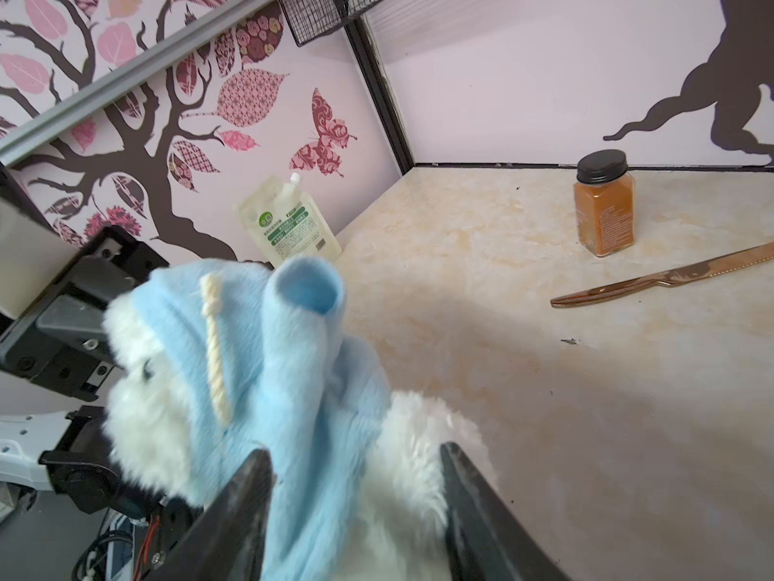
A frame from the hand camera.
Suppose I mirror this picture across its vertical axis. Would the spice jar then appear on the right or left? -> Left
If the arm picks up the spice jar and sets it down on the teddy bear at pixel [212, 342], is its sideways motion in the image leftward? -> Yes
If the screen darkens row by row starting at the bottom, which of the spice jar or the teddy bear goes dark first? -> The teddy bear
